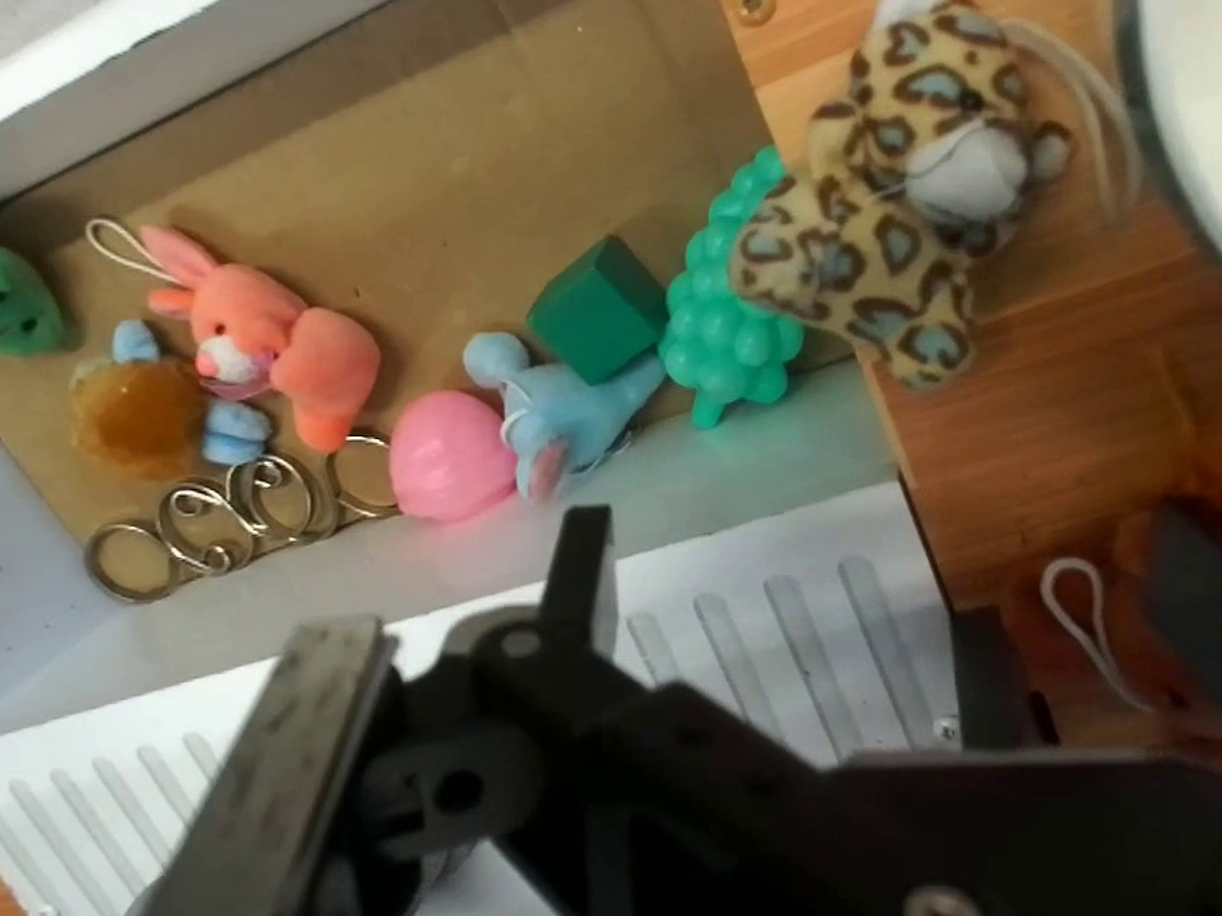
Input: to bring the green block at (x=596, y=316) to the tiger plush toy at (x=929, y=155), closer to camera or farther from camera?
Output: closer
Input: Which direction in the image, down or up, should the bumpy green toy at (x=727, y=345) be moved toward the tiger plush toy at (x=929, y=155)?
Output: up
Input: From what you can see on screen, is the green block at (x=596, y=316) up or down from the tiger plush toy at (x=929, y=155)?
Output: down
